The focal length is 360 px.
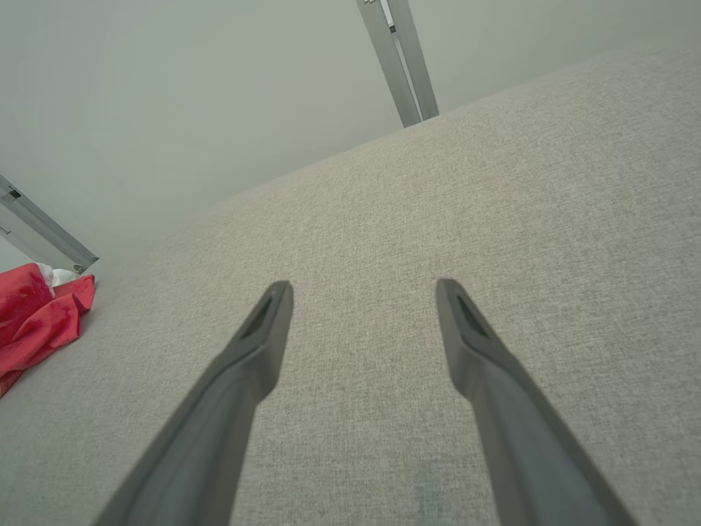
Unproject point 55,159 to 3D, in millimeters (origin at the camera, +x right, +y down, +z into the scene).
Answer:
(-711, -249, 844)

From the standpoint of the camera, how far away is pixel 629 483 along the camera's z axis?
0.135m

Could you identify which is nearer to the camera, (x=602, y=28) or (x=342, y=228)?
(x=342, y=228)

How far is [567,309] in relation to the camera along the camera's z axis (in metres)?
0.185

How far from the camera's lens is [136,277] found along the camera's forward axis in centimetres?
44.6

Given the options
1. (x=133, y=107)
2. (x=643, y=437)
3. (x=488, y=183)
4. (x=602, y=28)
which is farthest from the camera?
(x=133, y=107)

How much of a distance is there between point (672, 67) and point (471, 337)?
365 mm

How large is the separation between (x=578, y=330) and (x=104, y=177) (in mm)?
1026

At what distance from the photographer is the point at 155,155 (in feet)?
2.692

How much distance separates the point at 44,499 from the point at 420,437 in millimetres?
302

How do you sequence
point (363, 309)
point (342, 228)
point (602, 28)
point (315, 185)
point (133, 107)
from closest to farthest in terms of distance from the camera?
point (363, 309)
point (342, 228)
point (315, 185)
point (602, 28)
point (133, 107)

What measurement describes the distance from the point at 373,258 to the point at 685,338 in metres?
0.179

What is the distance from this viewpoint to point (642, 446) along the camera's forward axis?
5.49 inches

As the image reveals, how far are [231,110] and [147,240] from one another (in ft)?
1.142

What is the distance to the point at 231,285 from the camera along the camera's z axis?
1.085 feet

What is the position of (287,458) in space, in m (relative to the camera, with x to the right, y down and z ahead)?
(-0.035, 0.109, 0.199)

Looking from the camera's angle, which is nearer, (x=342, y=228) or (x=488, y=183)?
(x=488, y=183)

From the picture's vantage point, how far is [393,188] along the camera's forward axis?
328 mm

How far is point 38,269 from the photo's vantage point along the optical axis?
1.449 feet

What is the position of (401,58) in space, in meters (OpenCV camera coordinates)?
(0.094, -0.374, 0.651)

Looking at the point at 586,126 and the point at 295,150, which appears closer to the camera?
the point at 586,126

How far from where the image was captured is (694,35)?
1.025 feet

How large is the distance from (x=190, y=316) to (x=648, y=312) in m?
0.328
